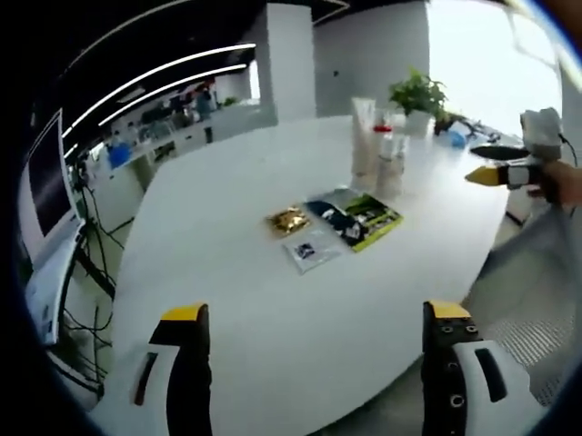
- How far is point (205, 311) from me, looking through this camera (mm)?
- Around 90 millimeters.
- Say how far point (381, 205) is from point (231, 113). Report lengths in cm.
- Around 121.0 centimeters.
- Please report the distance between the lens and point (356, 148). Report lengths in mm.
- Around 344 millimeters.
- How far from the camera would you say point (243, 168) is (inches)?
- Around 21.1 inches.
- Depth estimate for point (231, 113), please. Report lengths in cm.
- Around 106.6 centimeters.
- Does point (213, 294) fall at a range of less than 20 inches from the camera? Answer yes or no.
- Yes.
